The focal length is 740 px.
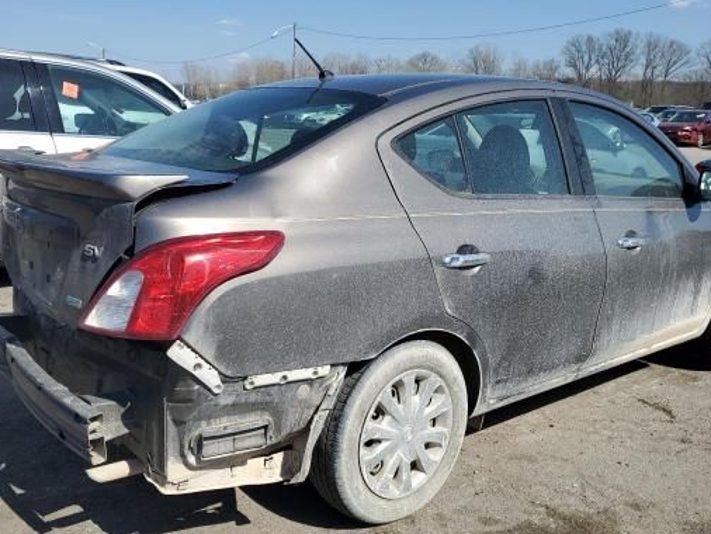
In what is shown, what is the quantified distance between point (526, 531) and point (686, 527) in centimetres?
65

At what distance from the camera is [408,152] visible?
282 cm

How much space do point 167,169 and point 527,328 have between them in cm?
162

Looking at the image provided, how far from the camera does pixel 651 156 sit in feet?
13.1

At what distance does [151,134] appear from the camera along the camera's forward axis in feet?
11.3

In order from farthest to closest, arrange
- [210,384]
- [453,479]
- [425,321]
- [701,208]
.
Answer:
[701,208] → [453,479] → [425,321] → [210,384]

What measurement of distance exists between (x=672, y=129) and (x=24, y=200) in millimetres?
34905

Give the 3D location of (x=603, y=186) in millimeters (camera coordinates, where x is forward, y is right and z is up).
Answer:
(3622, 1207, 393)

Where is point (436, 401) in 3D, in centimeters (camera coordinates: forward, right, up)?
(289, 32, -53)

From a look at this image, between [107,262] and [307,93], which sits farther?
[307,93]

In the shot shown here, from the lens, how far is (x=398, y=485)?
9.27 feet

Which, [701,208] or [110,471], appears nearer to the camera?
[110,471]

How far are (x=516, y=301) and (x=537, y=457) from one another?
0.87 m

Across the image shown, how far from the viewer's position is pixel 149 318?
7.19ft

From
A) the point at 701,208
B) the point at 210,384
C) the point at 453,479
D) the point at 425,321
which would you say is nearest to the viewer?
the point at 210,384

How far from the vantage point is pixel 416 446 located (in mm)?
2845

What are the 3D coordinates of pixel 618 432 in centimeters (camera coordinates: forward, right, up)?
(377, 134, -84)

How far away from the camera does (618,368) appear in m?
4.73

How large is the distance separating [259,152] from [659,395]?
2.88 meters

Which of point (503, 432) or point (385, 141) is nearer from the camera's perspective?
point (385, 141)

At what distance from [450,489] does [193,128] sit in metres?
1.93

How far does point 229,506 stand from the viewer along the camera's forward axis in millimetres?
2935

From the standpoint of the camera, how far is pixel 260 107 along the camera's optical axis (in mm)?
3235
